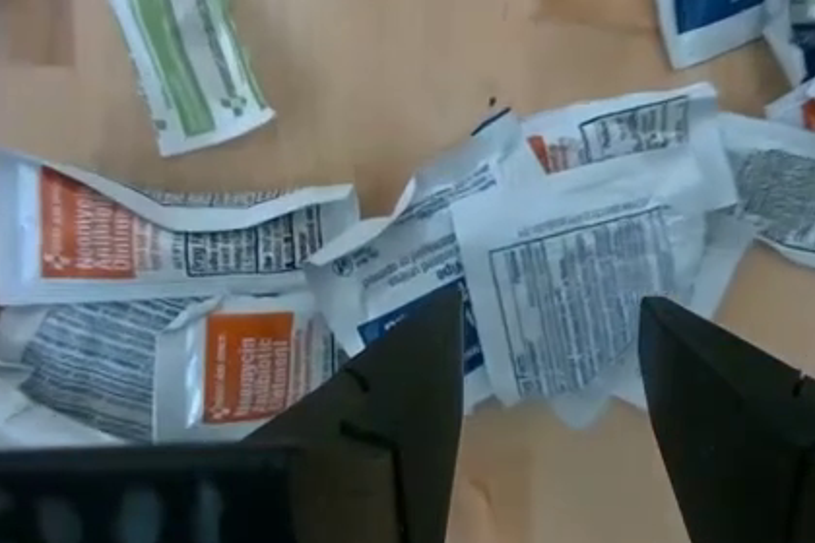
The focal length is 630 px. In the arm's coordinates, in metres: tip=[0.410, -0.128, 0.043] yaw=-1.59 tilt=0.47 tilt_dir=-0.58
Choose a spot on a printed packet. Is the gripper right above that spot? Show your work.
Printed packet: at (579, 276)
Where the gripper would land: (536, 312)
Offset right in the picture: about 0.008 m
Offset up in the picture: about 0.007 m
Picture right, in the arm's axes = (cos(yaw), sin(yaw)) = (cos(-1.59), sin(-1.59)) = (-0.019, -1.000)
Picture up, in the arm's axes = (-sin(yaw), cos(yaw)) = (1.000, -0.019)
Move = offset right * picture right + offset up * picture up = 0.008 * (-0.019, -1.000) + 0.007 * (1.000, -0.019) = (0.007, -0.008) m
New position = tip + move = (0.410, -0.128) + (0.007, -0.008) = (0.417, -0.136) m
Distance to move = sqrt(0.007^2 + (-0.008)^2) = 0.011 m
Lined up (within 0.02 m)? 0.011 < 0.02, so yes
